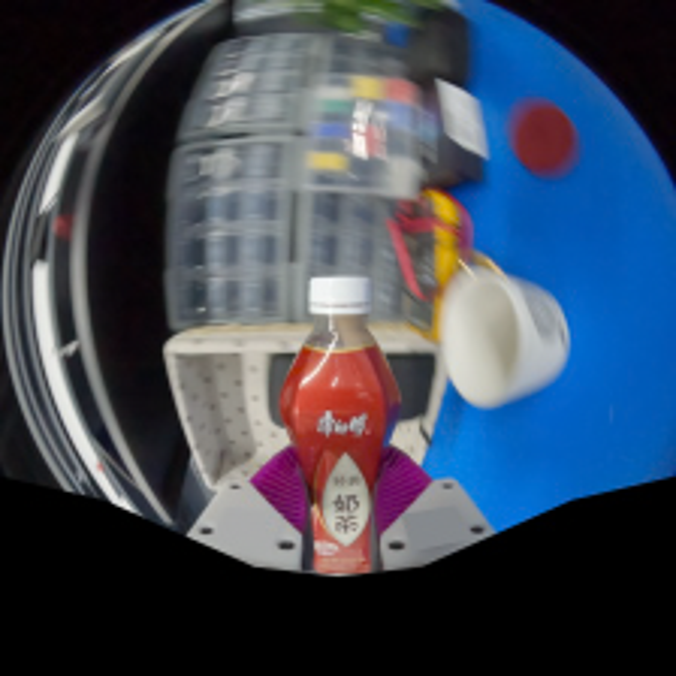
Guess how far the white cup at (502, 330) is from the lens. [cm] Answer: approx. 19 cm
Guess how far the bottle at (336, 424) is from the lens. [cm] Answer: approx. 9 cm
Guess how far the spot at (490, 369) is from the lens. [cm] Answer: approx. 18 cm
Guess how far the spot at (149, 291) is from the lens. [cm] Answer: approx. 35 cm
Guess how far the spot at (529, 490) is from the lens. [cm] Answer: approx. 16 cm
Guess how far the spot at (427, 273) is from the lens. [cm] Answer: approx. 30 cm
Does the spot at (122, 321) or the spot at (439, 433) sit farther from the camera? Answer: the spot at (439, 433)
